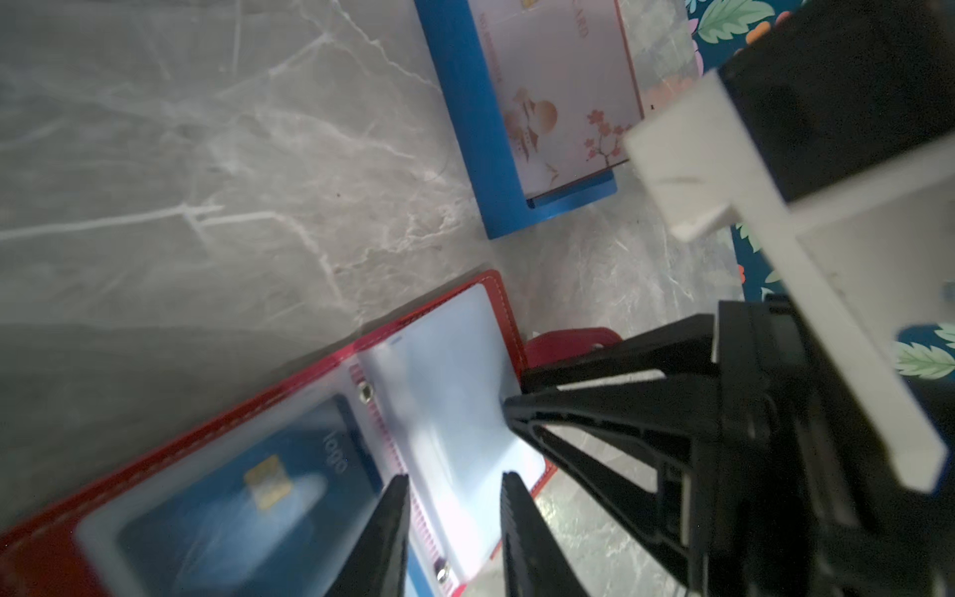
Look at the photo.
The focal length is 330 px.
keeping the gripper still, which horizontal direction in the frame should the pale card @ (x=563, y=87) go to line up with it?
left
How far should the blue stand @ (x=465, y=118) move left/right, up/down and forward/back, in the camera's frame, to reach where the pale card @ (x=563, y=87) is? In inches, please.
1.7 to the right, then 0.3 up, then 0.4 back
